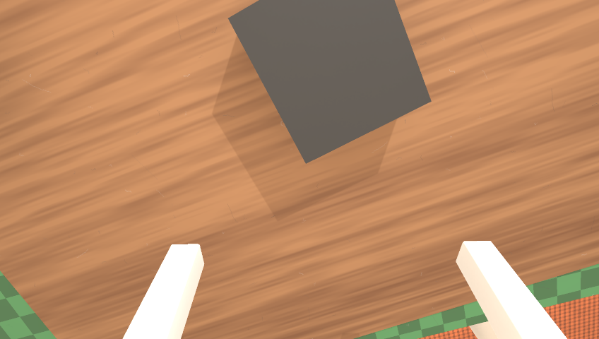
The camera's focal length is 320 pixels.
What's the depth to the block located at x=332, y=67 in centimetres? 11.4 centimeters
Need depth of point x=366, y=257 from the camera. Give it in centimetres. 17.3 centimeters
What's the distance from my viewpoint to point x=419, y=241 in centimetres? 17.1 centimeters
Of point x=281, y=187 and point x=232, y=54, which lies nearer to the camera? point x=232, y=54
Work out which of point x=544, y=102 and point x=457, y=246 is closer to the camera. point x=544, y=102
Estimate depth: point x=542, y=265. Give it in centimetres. 17.9 centimeters
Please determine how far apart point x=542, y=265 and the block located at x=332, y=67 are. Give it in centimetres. 16.8 centimeters
